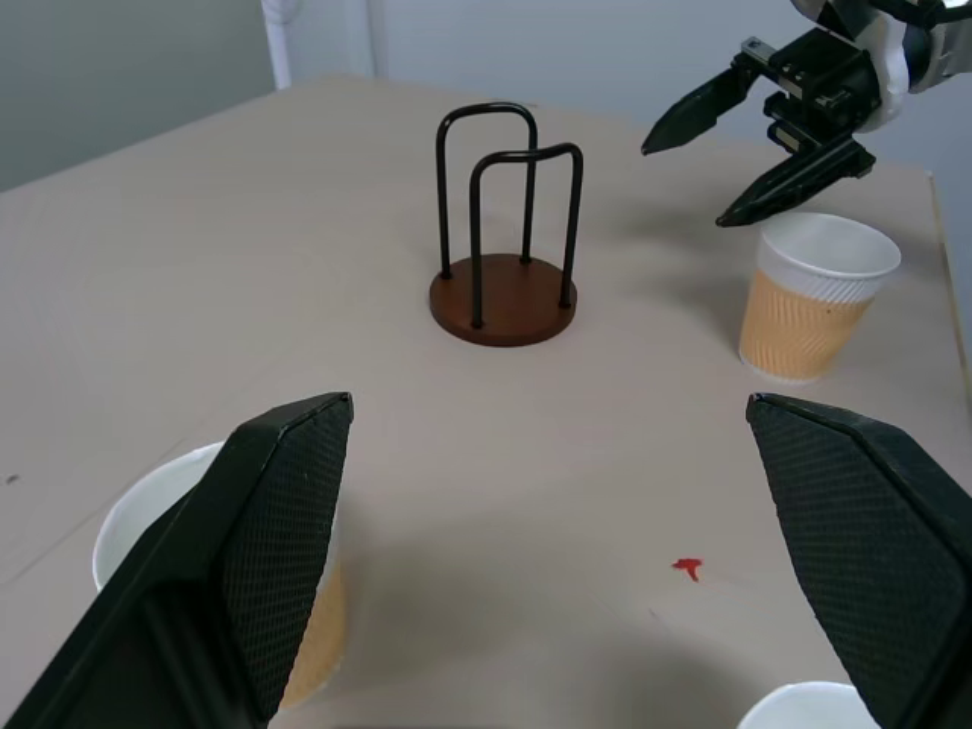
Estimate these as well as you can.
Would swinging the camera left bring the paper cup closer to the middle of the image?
no
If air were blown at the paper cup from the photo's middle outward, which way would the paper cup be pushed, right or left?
right
